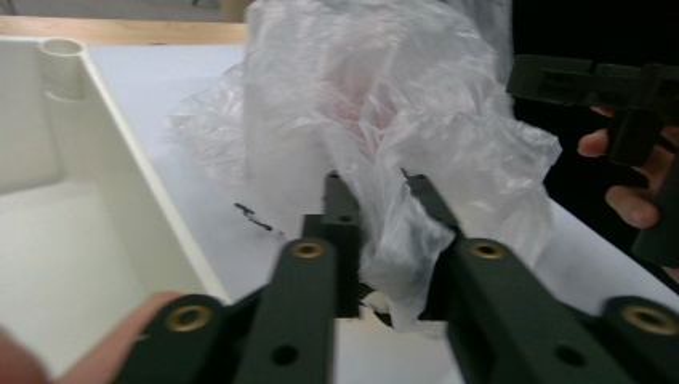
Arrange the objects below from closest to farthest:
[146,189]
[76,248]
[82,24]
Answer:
[146,189]
[76,248]
[82,24]

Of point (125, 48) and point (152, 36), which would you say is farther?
point (152, 36)

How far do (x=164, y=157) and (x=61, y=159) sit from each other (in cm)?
6.0

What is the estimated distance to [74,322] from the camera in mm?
158

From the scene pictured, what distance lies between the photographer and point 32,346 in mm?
147

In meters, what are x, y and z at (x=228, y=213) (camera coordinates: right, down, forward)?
(-0.074, 0.014, 0.230)

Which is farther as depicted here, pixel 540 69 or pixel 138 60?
pixel 138 60

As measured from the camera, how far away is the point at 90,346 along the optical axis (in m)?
0.153

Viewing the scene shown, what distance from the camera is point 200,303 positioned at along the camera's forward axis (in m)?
0.062

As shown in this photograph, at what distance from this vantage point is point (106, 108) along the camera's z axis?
0.151 m

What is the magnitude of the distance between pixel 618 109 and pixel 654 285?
20.8 centimetres

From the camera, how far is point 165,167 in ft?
0.793

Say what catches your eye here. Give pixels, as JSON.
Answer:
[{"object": "bag", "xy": [385, 104]}]

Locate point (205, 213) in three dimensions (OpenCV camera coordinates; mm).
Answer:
(-87, 14, 225)

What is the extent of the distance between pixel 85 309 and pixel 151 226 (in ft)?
0.218

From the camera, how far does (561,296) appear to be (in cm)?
26.6

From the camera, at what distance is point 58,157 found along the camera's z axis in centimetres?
20.0

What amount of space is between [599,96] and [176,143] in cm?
27.7
